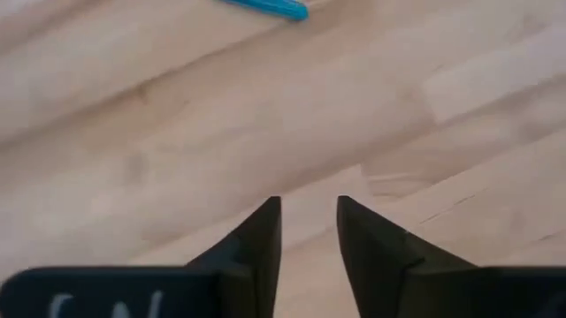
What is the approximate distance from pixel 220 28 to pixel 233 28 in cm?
1.1

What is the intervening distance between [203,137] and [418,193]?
20.2cm

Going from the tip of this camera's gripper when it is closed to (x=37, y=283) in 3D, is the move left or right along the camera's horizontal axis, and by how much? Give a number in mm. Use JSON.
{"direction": "left", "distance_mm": 41}

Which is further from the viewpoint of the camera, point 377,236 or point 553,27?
point 553,27

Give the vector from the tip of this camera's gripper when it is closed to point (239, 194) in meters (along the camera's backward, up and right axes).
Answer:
(-0.148, -0.011, -0.051)

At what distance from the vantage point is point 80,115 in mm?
244

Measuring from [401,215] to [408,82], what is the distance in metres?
0.122

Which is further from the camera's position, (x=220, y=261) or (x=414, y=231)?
(x=414, y=231)

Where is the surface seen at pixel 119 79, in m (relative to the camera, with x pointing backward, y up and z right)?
(-0.243, 0.071, -0.141)

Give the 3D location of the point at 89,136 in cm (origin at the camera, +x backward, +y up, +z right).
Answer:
(-24.7, 2.2, -17.0)

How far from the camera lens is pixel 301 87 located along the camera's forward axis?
0.820ft

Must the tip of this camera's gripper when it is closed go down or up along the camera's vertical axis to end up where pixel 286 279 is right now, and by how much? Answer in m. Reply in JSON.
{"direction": "down", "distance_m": 0.092}

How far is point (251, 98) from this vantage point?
0.249m

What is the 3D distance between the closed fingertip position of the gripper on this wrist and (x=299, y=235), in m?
0.162

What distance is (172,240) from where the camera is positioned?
0.851ft

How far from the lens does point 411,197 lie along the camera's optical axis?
0.265 meters

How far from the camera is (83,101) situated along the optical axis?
24.3 cm

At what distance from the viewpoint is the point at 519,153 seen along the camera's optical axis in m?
0.265

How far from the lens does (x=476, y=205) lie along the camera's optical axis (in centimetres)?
26.8

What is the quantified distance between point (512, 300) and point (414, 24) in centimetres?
26.6

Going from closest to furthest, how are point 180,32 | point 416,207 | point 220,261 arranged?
point 220,261
point 180,32
point 416,207

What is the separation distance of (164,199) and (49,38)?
16.4 centimetres

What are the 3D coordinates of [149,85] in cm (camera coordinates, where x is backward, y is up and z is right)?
(-24.4, 6.6, -11.6)

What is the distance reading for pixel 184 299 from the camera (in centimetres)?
3.6

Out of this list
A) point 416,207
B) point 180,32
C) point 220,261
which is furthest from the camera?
point 416,207

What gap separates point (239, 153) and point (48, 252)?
0.640ft
